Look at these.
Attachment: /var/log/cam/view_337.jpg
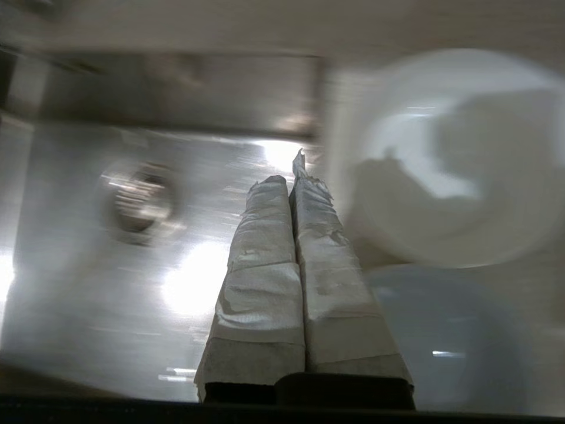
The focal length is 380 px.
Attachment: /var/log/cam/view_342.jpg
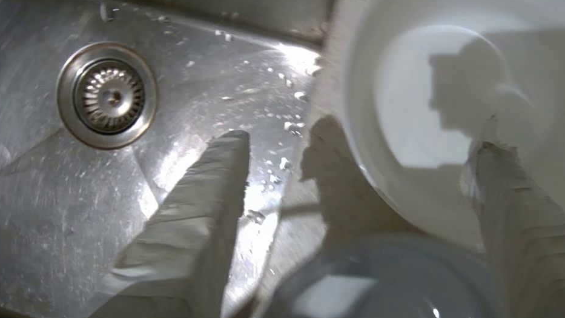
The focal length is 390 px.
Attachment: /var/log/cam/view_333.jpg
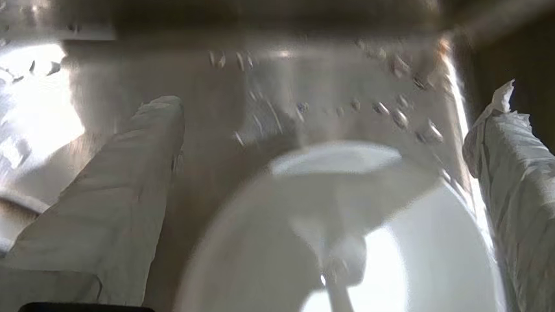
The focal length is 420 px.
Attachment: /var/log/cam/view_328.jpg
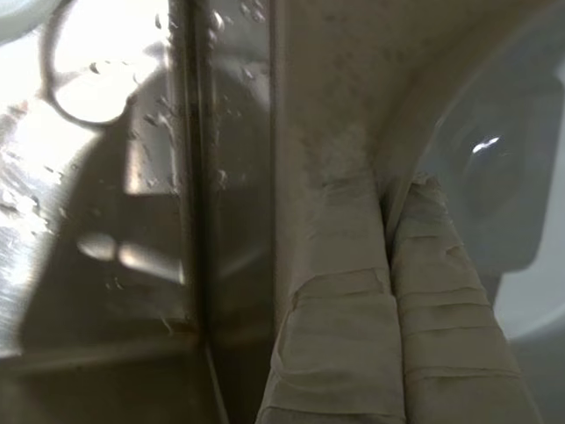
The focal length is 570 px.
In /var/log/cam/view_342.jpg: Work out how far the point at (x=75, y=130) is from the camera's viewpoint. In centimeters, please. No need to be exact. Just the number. 47
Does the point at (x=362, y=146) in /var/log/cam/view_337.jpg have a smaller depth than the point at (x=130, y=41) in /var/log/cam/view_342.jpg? yes
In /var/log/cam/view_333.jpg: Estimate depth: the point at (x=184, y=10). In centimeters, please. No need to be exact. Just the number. 20
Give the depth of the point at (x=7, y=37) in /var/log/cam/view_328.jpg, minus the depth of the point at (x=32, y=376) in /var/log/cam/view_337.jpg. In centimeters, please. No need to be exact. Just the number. -20
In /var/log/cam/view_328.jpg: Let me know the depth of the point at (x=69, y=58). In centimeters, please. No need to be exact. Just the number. 33
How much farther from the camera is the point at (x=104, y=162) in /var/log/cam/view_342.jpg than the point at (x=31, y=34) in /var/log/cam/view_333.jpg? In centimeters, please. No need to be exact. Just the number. 28
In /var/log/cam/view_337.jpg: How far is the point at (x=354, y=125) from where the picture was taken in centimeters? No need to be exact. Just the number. 29
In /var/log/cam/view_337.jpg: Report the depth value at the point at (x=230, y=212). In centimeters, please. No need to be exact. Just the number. 50
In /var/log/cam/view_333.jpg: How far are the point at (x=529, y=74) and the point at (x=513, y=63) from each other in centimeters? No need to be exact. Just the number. 1
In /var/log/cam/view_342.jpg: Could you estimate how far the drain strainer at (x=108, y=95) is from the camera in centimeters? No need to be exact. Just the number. 47
